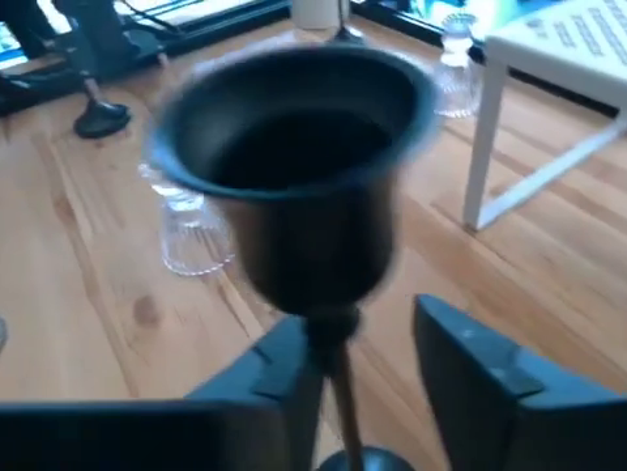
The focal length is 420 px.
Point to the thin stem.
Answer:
(336, 381)

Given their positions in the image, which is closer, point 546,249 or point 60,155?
point 546,249

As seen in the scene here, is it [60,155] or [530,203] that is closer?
[530,203]

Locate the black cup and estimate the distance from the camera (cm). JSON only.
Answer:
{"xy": [291, 157], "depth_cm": 7.1}

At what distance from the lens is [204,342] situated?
295 millimetres

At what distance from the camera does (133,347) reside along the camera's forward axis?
30.2cm

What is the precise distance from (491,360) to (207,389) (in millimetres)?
45

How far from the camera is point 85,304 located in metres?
0.336

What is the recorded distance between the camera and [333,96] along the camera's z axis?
66 mm

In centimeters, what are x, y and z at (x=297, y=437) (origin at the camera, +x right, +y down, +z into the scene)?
(-0.2, 3.1, 6.5)

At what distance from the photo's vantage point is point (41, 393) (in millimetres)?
287

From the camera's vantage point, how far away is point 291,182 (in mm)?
72

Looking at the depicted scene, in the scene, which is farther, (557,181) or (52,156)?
(52,156)

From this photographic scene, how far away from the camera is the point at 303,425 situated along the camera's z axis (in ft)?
0.228

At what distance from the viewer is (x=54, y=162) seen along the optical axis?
1.602ft

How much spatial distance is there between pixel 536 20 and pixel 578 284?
0.579 feet

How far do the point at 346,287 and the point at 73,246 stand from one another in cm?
39.0

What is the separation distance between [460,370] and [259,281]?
0.131ft

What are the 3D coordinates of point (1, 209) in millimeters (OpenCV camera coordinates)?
(-311, -25, 438)
